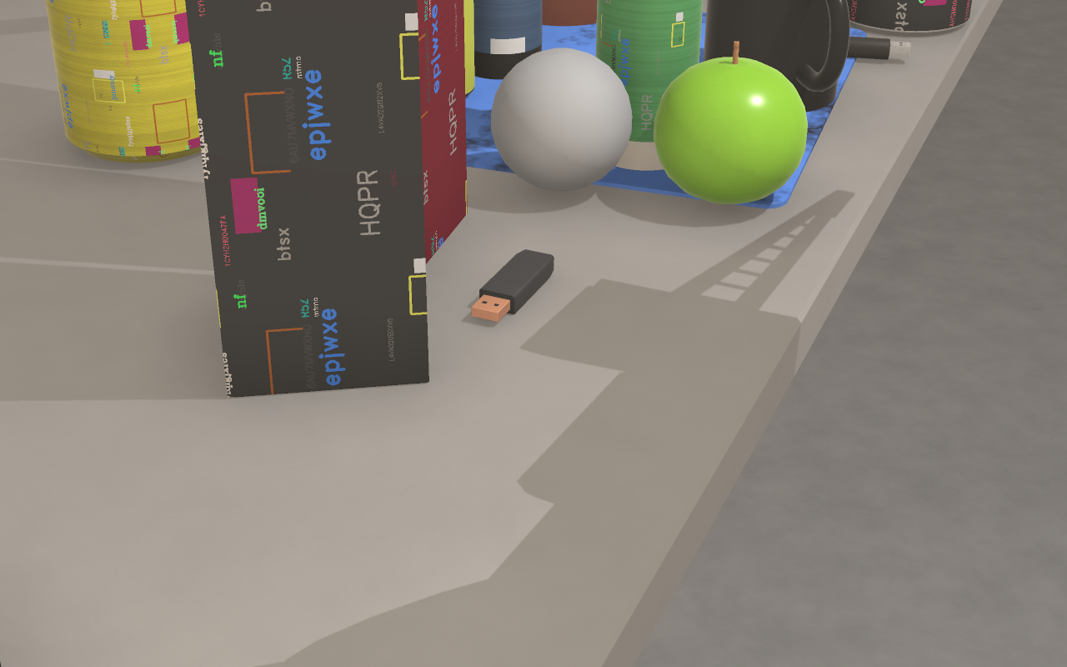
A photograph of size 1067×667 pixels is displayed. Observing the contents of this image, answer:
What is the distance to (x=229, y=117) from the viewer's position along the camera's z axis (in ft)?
1.709

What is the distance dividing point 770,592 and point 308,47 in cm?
123.2

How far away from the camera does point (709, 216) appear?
0.717m

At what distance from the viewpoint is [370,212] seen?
1.791 feet

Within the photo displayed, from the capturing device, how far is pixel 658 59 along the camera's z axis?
731 millimetres

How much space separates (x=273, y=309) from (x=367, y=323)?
3.5 cm

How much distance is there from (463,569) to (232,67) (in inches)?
7.20

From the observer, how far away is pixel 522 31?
860 millimetres

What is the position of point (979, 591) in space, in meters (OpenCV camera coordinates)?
(0.477, 0.276, 1.645)

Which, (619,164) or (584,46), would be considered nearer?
(619,164)

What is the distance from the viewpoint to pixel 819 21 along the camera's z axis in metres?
0.806

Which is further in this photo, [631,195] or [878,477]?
[878,477]

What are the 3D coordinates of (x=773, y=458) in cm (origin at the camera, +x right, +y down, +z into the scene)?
(29.0, 15.2, 186.4)

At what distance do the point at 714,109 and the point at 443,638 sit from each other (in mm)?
315

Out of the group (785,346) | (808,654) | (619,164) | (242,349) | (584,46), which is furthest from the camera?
(808,654)

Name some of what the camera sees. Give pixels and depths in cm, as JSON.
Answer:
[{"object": "plug", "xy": [877, 48], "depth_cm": 89.8}]

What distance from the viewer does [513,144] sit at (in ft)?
2.316

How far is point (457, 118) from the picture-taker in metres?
0.682
